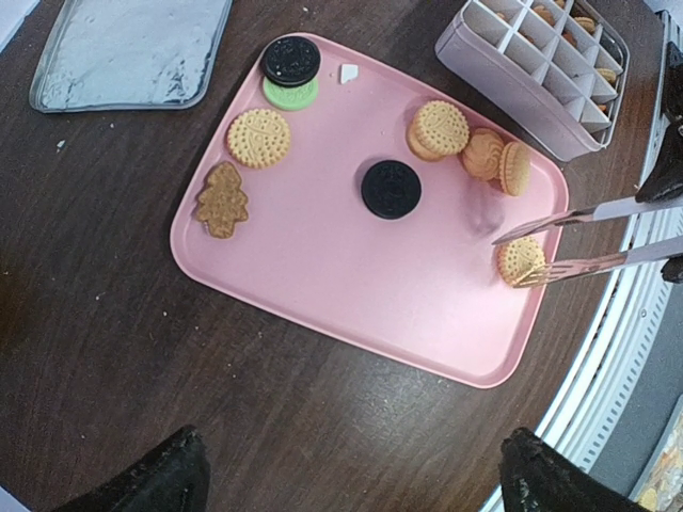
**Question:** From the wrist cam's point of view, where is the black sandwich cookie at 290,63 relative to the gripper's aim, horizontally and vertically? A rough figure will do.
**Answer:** left by 0.05 m, up by 0.13 m

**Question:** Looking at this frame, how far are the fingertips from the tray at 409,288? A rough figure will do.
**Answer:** approx. 0.20 m

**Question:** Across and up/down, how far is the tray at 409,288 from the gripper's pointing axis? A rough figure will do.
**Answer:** right by 0.04 m, down by 0.04 m

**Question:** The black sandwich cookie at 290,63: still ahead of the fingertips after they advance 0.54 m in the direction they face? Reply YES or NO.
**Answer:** NO

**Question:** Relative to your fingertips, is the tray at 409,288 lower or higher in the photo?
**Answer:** higher

